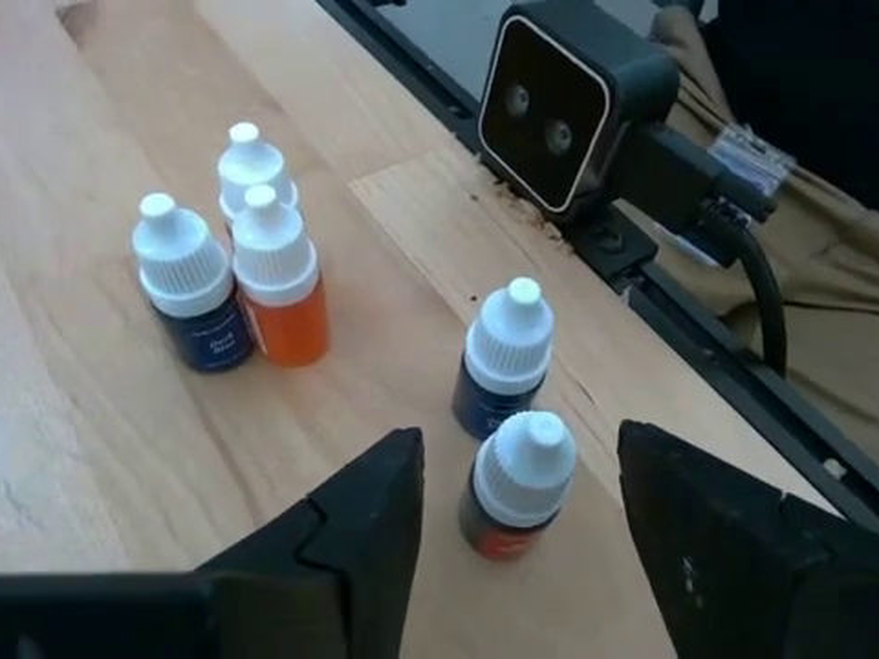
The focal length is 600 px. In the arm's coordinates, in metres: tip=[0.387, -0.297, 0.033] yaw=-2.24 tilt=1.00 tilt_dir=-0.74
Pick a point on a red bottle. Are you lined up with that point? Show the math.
Red bottle: at (511, 498)
Where the gripper would land if it went straight down: (517, 440)
Error right in the image ≈ -0.002 m
Error up in the image ≈ -0.012 m
Image right, in the arm's axes = (cos(yaw), sin(yaw)) = (cos(-2.24), sin(-2.24)) = (-0.620, -0.784)
Image up, in the arm's axes = (-sin(yaw), cos(yaw)) = (0.784, -0.620)
Move = error right · image right + error up · image up = -0.002 · (-0.620, -0.784) + (-0.012) · (0.784, -0.620) = (-0.008, 0.009) m
Target = tip + move = (0.387, -0.297) + (-0.008, 0.009) = (0.379, -0.288) m
Length of the move = √((-0.008)² + 0.009²) = 0.012 m
Lined up (within 0.02 m)? 0.012 < 0.02, so yes
